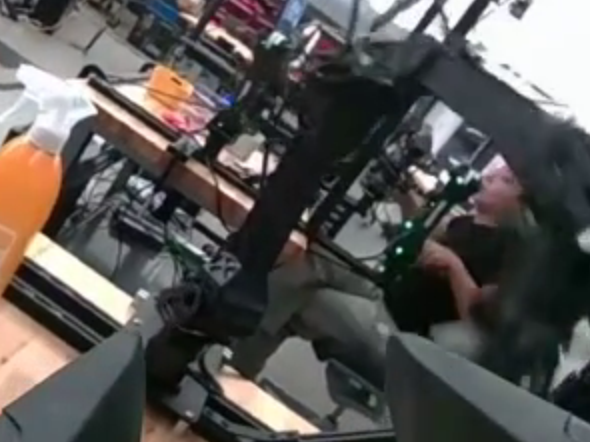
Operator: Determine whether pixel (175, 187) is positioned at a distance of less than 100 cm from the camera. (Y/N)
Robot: N
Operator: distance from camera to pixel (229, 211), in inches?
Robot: The depth is 64.6 in.
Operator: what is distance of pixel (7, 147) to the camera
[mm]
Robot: Estimated at 574 mm.
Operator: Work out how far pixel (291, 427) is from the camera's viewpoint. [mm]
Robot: About 815 mm from the camera.
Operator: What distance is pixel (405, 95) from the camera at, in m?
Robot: About 0.656 m from the camera.
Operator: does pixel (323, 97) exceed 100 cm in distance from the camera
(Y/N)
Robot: N
